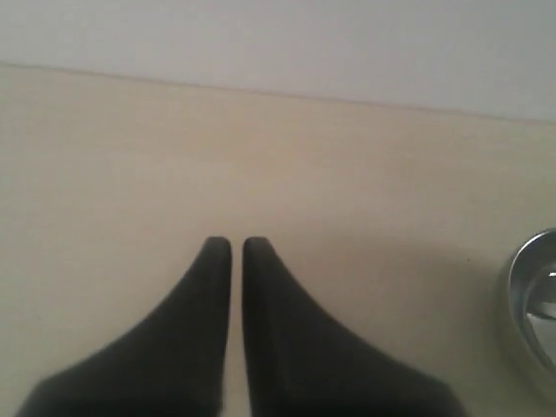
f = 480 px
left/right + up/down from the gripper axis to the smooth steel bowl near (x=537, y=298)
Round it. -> Move 21 cm right and 15 cm down.
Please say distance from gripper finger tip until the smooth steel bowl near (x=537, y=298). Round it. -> I'd put it at 32 cm.
